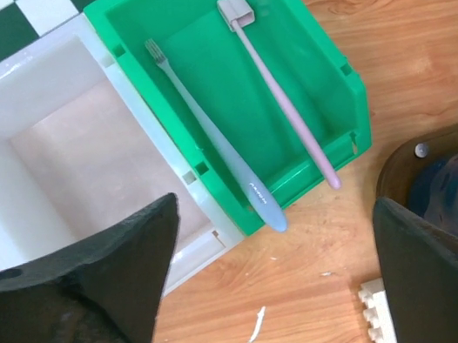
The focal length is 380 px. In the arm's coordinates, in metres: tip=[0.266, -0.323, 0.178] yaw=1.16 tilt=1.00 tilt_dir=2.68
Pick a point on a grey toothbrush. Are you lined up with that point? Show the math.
Grey toothbrush: at (265, 205)
Spot straight below the gripper: (261, 203)
Gap right in the image ≈ 0.003 m
Gap up in the image ≈ -0.001 m
Image right, in the arm's axes = (cos(yaw), sin(yaw)) = (cos(1.16), sin(1.16)) = (0.399, 0.917)
Image up, in the arm's axes = (-sin(yaw), cos(yaw)) = (-0.917, 0.399)
Move = gap right * image right + gap up * image up = 0.003 * (0.399, 0.917) + (-0.001) * (-0.917, 0.399) = (0.002, 0.002) m
Goal = tip + move = (0.266, -0.323) + (0.002, 0.002) = (0.268, -0.321) m
Length of the move = sqrt(0.002^2 + 0.002^2) = 0.003 m
Lined up (within 0.02 m)? 0.003 < 0.02, so yes
